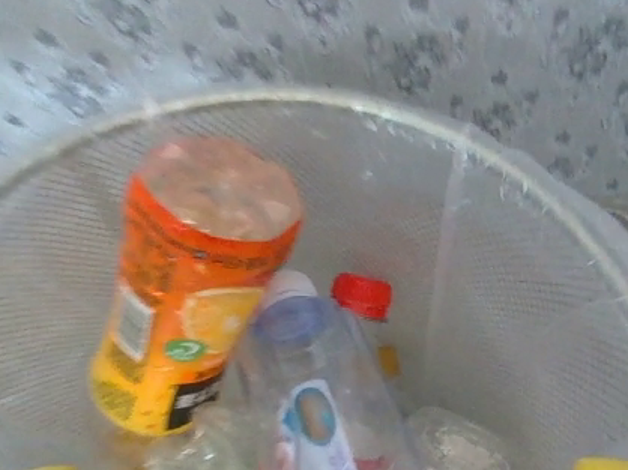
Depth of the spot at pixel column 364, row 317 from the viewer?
~0.289 m
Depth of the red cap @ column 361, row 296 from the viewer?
~0.281 m
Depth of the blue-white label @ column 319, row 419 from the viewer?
~0.235 m
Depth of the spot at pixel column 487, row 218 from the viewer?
~0.207 m
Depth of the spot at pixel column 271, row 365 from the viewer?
~0.251 m
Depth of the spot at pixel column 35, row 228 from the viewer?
~0.235 m
